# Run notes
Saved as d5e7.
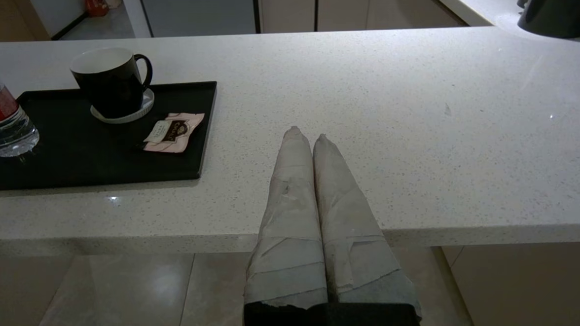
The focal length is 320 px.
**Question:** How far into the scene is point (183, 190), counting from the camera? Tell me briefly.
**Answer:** The depth at point (183, 190) is 16.2 in.

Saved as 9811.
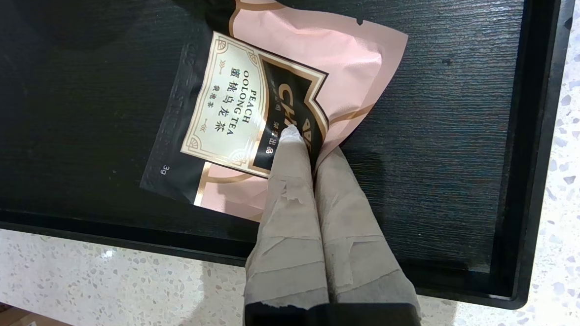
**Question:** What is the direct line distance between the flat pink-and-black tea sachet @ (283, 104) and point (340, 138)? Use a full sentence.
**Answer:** The straight-line distance between the flat pink-and-black tea sachet @ (283, 104) and point (340, 138) is 1.0 in.

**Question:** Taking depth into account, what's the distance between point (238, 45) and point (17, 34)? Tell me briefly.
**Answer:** The distance from point (238, 45) to point (17, 34) is 5.0 in.

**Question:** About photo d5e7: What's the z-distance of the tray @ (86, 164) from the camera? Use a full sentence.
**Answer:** The camera sees the tray @ (86, 164) at a depth of 17.3 in.

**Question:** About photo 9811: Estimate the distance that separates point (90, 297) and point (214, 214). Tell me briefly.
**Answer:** The 3D distance between point (90, 297) and point (214, 214) comes to 4.6 in.

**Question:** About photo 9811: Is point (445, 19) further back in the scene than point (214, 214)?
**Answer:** nope

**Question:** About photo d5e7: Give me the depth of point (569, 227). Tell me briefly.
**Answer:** Judging by eye, point (569, 227) is 14.5 in from the camera.

